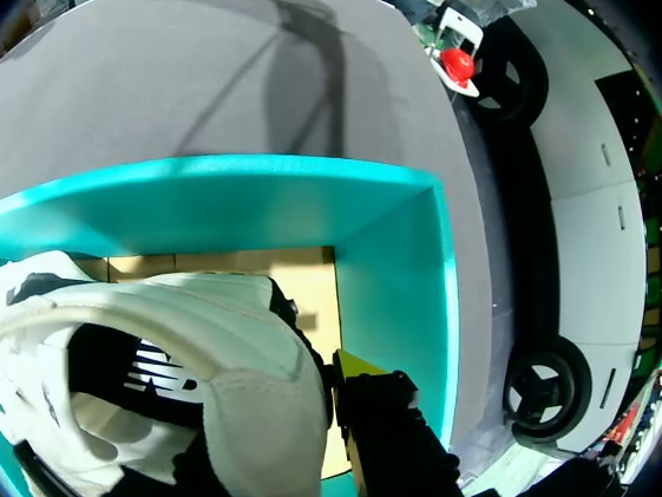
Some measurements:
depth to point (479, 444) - 144cm.
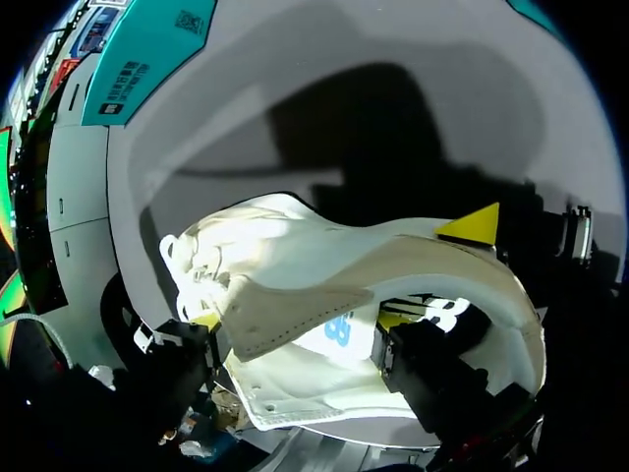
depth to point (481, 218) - 7cm.
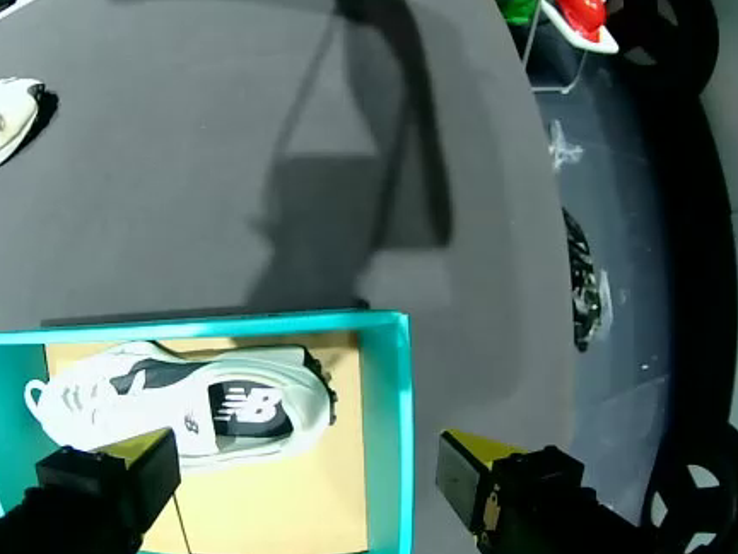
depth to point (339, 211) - 36cm.
